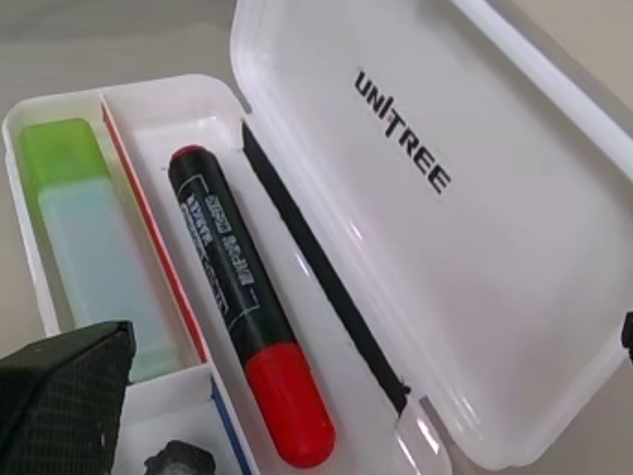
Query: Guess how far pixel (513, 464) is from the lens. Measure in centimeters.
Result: 17.2 centimeters.
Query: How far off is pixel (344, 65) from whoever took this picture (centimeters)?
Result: 24.2 centimeters.
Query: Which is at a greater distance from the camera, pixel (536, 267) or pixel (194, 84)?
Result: Pixel (194, 84).
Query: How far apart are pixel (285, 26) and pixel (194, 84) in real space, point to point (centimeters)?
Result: 4.4 centimeters.
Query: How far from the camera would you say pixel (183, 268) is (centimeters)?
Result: 23.8 centimeters.
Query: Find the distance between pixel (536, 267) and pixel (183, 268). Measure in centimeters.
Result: 11.7 centimeters.
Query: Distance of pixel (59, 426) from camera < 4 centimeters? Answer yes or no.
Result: No.
